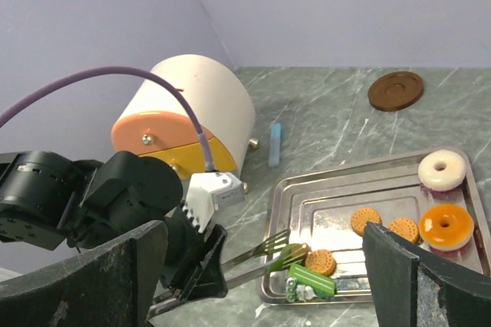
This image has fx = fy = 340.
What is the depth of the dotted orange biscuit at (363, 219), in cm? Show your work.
Physical size ≈ 4.7 cm
Opposite edges: (351, 227), (376, 212)
Apparent size = √((376 - 351)² + (227 - 212)²) = 29 px
Depth = focal length · physical size / apparent size = 340 · 4.7 / 29 = 55.1 cm
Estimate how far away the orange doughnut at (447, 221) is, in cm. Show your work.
Physical size ≈ 6.8 cm
Opposite edges: (446, 203), (446, 250)
Apparent size = 250 - 203 = 47 px
Depth = focal length · physical size / apparent size = 340 · 6.8 / 47 = 49.2 cm
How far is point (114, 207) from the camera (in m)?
0.316
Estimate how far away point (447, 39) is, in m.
0.663
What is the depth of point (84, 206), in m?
0.308
